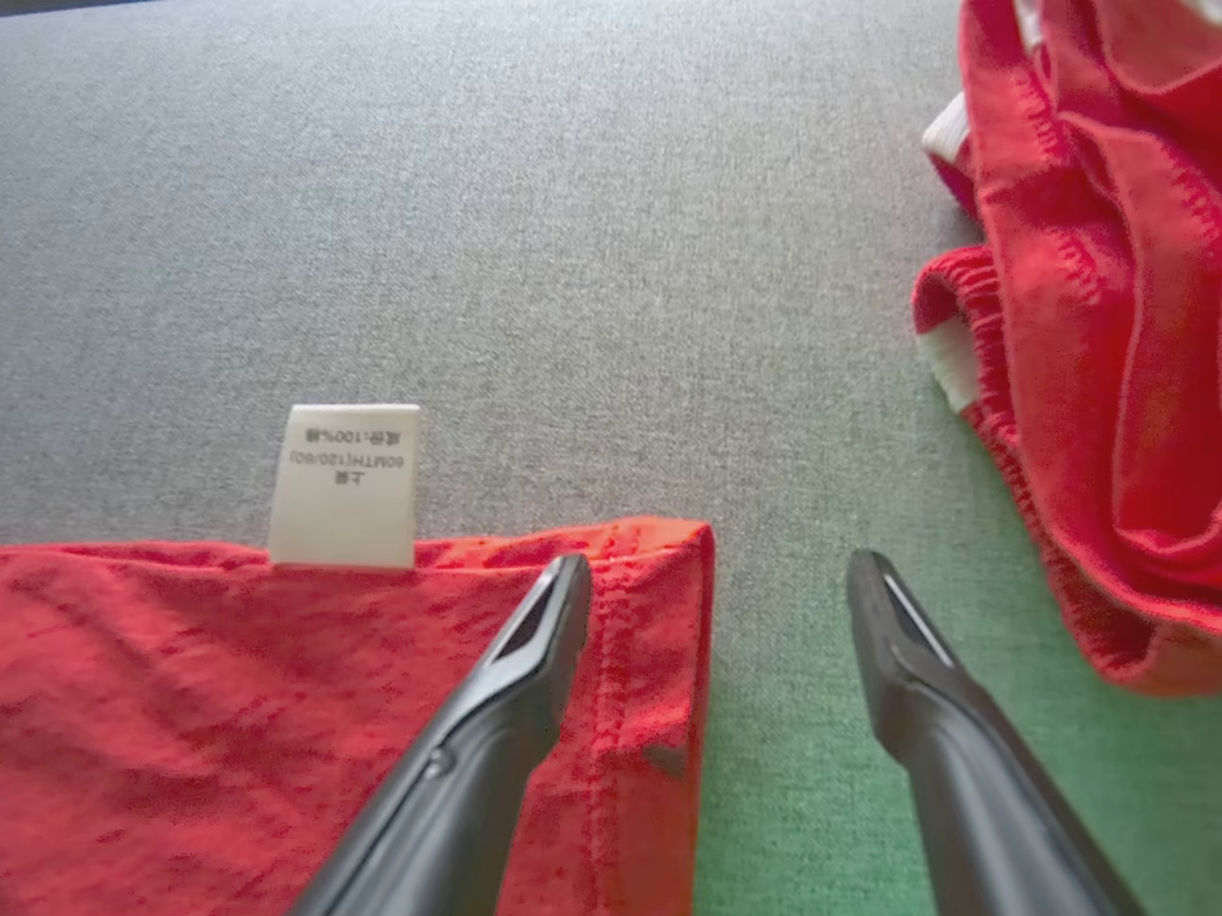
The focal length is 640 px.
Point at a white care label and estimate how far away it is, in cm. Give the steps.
Position in the image: (346, 483)
Edges: (275, 481), (415, 487)
Apparent size = sqrt((415 - 275)^2 + (487 - 481)^2) = 140 px
Real size: about 3.0 cm
Distance from the camera = focal length * real size / apparent size = 640 * 3.0 / 140 = 13.7 cm
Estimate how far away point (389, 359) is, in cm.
14.7
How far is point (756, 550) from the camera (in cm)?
12.6
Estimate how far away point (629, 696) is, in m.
0.115
